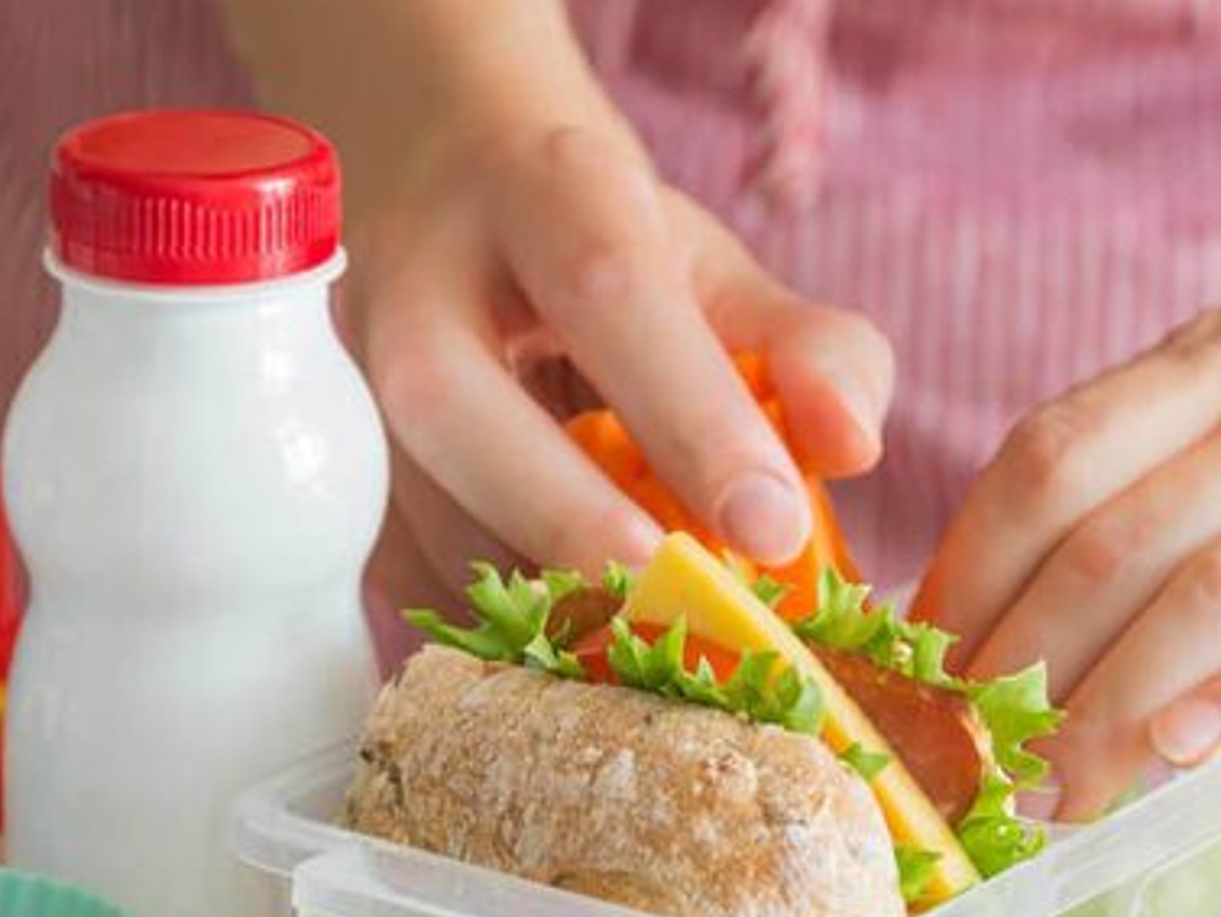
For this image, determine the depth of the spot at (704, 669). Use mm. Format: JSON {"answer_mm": 775}
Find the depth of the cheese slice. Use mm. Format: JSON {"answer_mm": 783}
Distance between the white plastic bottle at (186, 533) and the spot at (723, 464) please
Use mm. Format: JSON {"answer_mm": 80}
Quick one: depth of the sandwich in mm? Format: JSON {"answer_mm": 764}
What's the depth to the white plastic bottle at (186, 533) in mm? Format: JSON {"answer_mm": 816}
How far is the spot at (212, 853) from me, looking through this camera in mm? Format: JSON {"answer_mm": 835}
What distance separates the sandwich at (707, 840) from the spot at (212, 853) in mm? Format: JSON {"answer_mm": 101}
